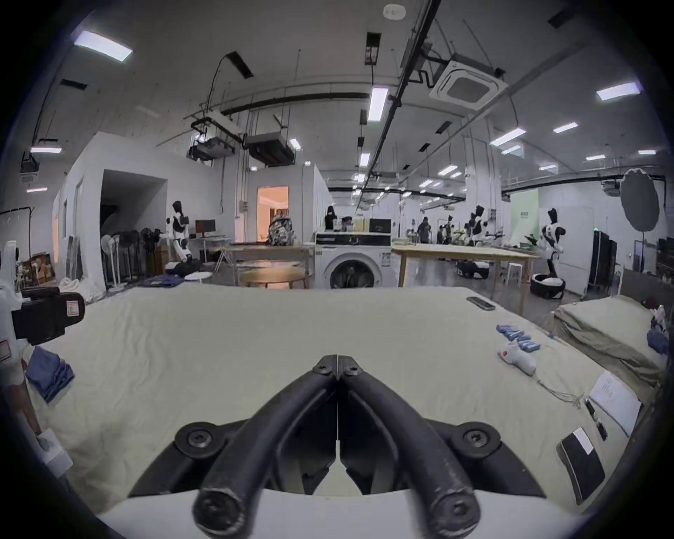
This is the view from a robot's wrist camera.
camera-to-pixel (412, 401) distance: 31 cm
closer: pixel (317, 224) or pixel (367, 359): pixel (367, 359)
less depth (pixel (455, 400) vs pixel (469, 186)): pixel (455, 400)
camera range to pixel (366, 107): 528 cm
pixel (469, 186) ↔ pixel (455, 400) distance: 737 cm
